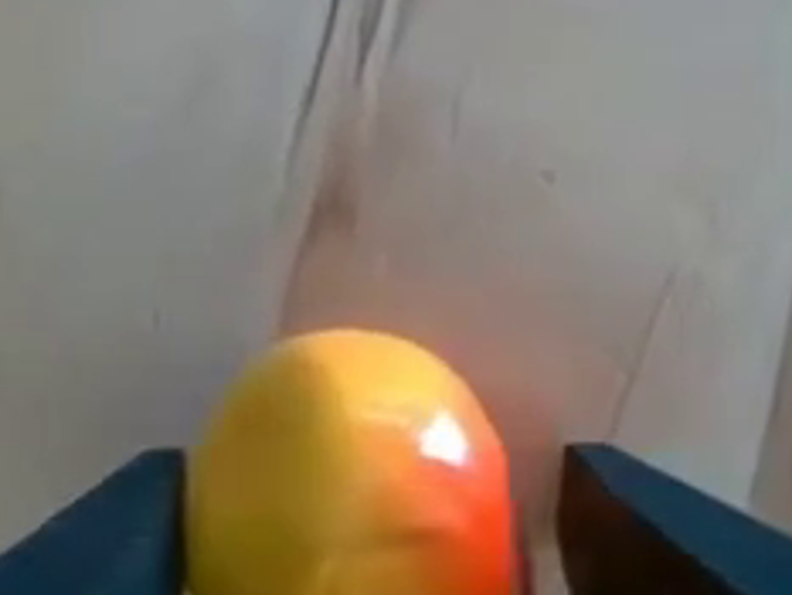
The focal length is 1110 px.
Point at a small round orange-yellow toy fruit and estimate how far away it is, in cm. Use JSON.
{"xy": [351, 545], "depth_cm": 8.6}
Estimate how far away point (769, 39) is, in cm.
10.6
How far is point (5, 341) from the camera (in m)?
0.113
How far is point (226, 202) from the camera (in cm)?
11.1
